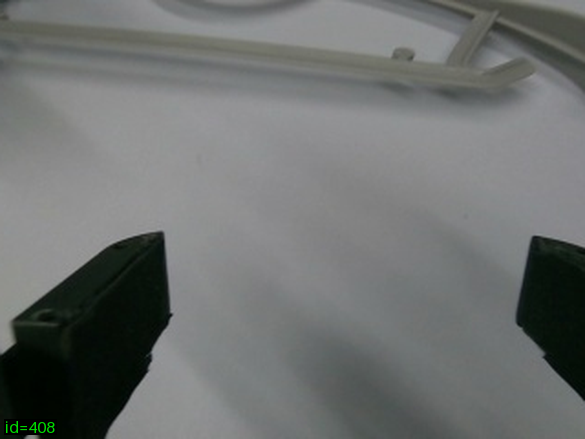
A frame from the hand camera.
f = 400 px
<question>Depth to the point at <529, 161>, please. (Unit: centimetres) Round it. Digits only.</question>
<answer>17</answer>
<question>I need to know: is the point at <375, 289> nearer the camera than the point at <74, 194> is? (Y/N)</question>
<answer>Y</answer>
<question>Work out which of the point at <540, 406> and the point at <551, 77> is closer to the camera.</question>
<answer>point at <540, 406></answer>
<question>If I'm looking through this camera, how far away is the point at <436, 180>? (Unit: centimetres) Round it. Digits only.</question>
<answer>17</answer>
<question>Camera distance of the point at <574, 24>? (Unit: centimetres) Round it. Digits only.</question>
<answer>18</answer>
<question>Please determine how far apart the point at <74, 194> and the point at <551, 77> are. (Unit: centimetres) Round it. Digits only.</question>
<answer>24</answer>
